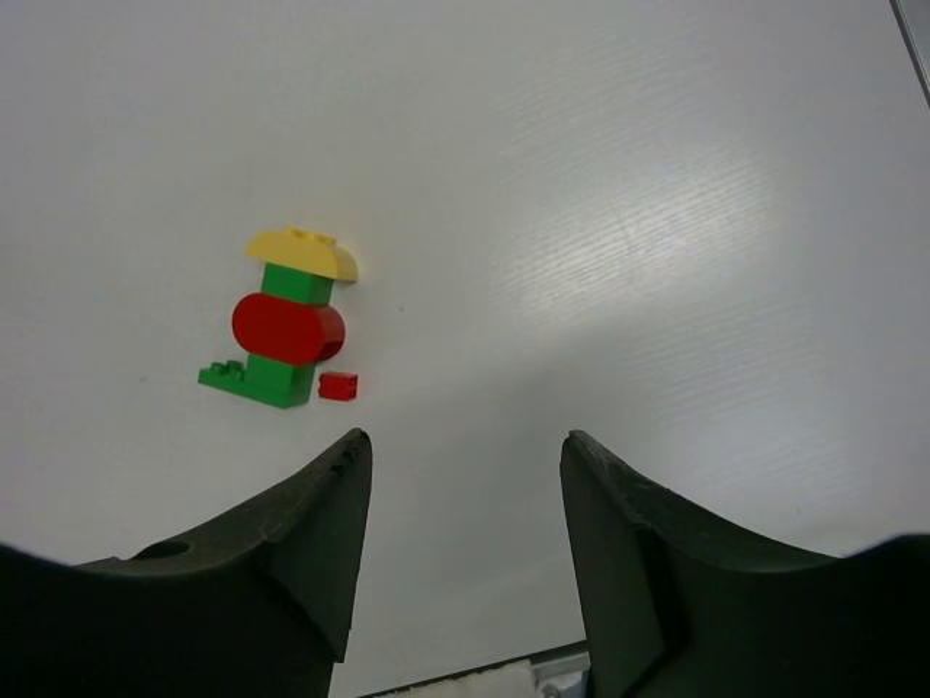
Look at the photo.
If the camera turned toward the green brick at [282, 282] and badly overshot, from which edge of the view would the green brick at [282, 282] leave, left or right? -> right
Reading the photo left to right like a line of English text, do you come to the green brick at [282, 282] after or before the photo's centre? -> before
